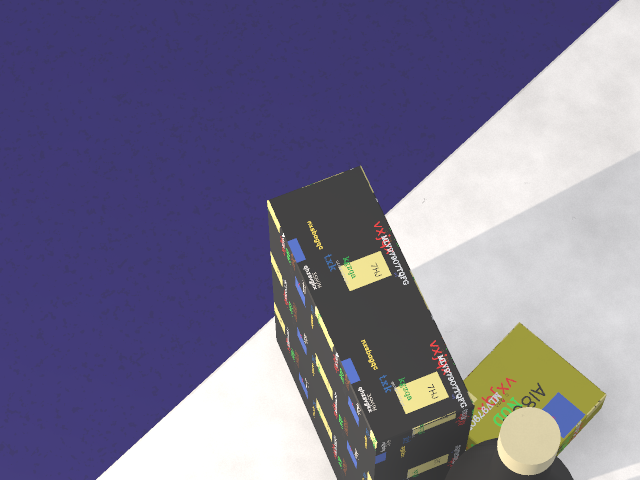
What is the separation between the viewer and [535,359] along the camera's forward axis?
1.254m

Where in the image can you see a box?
(362, 336)

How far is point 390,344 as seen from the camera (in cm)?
105.5

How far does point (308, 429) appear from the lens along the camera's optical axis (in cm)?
126.5

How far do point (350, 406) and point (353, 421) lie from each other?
0.014 m

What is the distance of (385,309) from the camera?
3.491 ft

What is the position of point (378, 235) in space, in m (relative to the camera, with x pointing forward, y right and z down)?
(1.083, 0.033, -0.003)

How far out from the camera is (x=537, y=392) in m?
1.245

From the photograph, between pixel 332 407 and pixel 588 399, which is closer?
pixel 332 407

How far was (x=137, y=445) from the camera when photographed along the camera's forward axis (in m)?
1.261

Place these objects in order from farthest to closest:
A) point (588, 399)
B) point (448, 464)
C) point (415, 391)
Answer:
1. point (588, 399)
2. point (448, 464)
3. point (415, 391)

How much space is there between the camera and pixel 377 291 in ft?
3.506

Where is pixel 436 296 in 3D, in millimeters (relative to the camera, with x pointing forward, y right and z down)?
(1304, 79, 38)

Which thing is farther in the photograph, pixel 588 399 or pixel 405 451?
pixel 588 399

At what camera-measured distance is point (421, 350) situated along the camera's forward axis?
3.458 feet

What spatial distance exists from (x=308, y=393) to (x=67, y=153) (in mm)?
926

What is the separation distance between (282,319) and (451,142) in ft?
2.980

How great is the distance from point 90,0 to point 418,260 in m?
0.964
